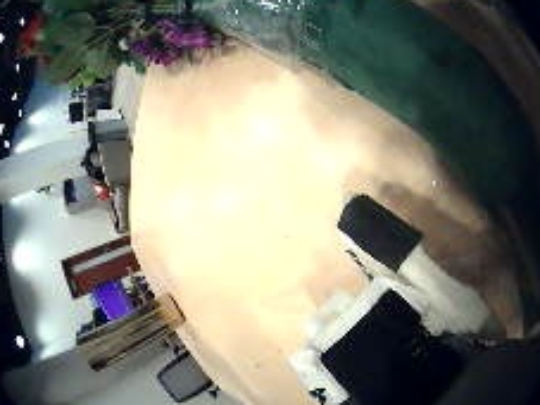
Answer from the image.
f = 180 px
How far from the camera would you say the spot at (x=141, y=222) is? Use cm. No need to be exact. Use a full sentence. The range from the camera to the spot at (x=141, y=222) is 40 centimeters.
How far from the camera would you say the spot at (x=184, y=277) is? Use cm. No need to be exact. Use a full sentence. The range from the camera to the spot at (x=184, y=277) is 28 centimeters.
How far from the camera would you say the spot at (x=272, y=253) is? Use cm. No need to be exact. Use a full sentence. The range from the camera to the spot at (x=272, y=253) is 14 centimeters.
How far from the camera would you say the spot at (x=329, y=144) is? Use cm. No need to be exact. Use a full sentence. The range from the camera to the spot at (x=329, y=144) is 9 centimeters.
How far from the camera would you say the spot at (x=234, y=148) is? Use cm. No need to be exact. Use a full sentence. The range from the camera to the spot at (x=234, y=148) is 14 centimeters.
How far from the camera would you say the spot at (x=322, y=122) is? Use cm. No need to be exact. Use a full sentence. The range from the camera to the spot at (x=322, y=122) is 9 centimeters.
